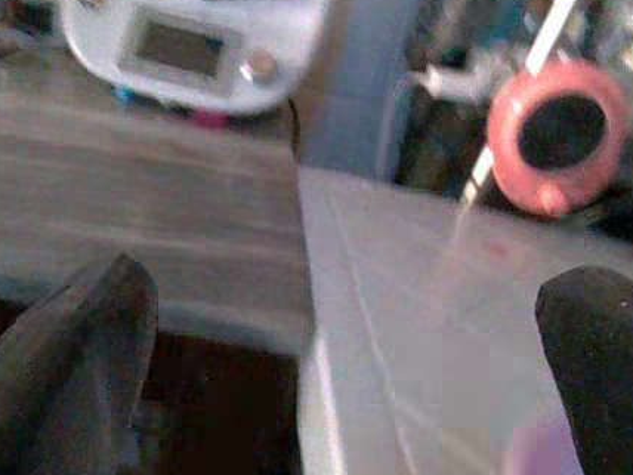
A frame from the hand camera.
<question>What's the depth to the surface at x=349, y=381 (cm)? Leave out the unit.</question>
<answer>28.7</answer>
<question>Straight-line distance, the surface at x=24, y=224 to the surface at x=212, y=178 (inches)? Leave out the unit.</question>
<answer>7.3</answer>
